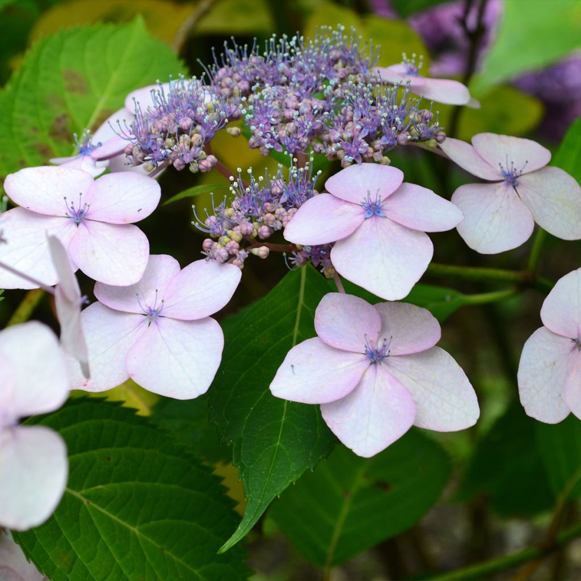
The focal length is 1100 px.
[request] distance from the green leaf seen at (252,401) to the purple flower bud cluster seen at (254,214) in cm? Leave out the unit.
[reply] 3.9
[request] What's the camera depth reading for the surface at (449,391) in cm? Leave out the unit.
[reply] 21.8
[request] The surface at (521,51) further away than the pink petal seen at (383,257)? (Y/N)
[reply] N
[request] How far does the camera sit from the surface at (229,222) in cm? Leave out the unit.
[reply] 22.7
[request] the depth at the green stem seen at (489,275) in cm? Leave out the unit.
[reply] 27.2
